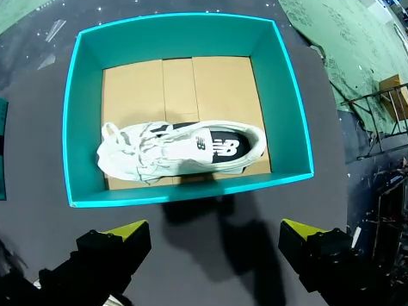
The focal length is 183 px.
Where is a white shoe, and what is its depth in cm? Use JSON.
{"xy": [180, 150], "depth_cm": 26.2}
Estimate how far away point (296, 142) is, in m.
0.286
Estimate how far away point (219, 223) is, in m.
0.365
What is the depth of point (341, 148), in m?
0.449
